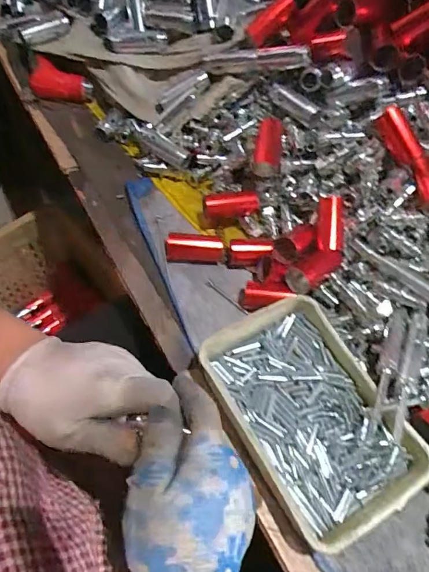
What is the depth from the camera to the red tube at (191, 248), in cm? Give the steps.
Edge pixels: (164, 247), (224, 250)
True span parallel to the image plane: about 6.9 cm
Apparent span = sqrt((224 - 164)^2 + (250 - 247)^2) = 60 px
Focal length: about 440 px
Distance from the camera = focal length * true span / apparent span = 440 * 6.9 / 60 = 50.6 cm
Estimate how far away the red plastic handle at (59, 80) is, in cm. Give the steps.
Edge pixels: (31, 70), (90, 100)
True span parallel to the image plane: about 9.0 cm
Apparent span = sqrt((90 - 31)^2 + (100 - 70)^2) = 66 px
Distance from the camera = focal length * true span / apparent span = 440 * 9.0 / 66 = 60.0 cm
